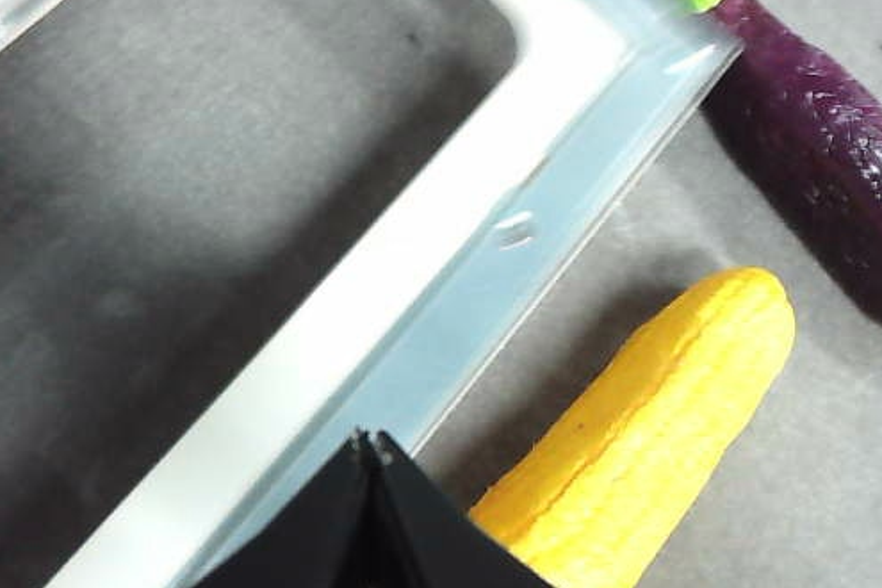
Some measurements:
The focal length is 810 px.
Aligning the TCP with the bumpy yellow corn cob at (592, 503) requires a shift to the right.
